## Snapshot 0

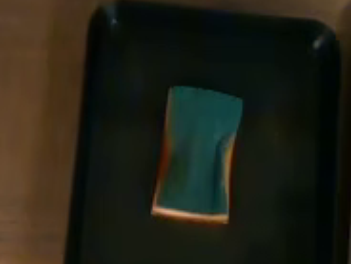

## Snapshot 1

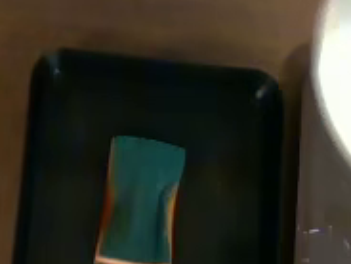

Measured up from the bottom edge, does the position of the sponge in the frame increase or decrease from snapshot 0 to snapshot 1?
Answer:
Decrease.
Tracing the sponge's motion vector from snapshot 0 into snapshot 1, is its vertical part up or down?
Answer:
Down.
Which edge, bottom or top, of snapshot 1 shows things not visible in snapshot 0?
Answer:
Top.
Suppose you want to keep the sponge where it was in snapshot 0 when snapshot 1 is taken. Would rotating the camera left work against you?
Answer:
No.
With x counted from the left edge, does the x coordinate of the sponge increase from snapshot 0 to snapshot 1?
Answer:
No.
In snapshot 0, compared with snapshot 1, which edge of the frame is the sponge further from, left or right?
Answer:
Left.
